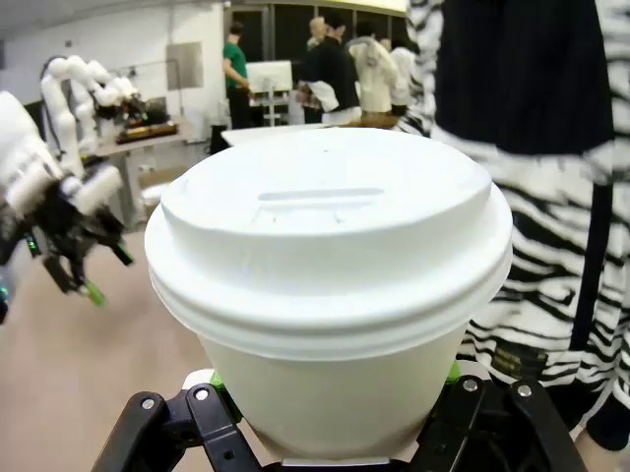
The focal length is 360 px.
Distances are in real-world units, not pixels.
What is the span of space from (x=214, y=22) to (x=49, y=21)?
2.848 metres

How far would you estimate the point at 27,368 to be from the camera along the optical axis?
0.416 metres

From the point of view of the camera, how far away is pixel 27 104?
6.543ft

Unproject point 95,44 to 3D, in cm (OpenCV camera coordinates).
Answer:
(-352.8, -320.7, 433.3)

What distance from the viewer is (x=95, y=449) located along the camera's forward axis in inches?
12.73

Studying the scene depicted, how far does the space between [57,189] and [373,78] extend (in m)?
3.117

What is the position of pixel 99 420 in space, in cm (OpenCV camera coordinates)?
(-27.9, 22.8, 36.3)

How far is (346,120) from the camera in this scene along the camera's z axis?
286.0 centimetres

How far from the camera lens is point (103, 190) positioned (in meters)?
0.391

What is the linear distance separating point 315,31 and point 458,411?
3.297 meters

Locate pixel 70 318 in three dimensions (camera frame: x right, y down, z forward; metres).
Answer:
(-0.445, 0.135, 0.533)

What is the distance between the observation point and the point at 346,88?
277.3cm

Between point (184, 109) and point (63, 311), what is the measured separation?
18.192ft

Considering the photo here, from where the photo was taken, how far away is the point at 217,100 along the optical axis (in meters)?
5.430

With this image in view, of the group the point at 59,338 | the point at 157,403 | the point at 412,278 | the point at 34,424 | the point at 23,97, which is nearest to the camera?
the point at 412,278

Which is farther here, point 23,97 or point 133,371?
point 23,97

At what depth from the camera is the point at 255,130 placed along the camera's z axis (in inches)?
74.81

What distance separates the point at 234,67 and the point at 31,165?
3956mm

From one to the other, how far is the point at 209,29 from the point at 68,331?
5.882 metres

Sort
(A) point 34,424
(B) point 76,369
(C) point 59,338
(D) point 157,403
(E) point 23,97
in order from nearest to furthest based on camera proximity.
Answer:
(D) point 157,403, (A) point 34,424, (B) point 76,369, (C) point 59,338, (E) point 23,97

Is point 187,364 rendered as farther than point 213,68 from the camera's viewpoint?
No

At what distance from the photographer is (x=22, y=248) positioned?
174.2 cm

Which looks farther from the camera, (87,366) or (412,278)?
(87,366)
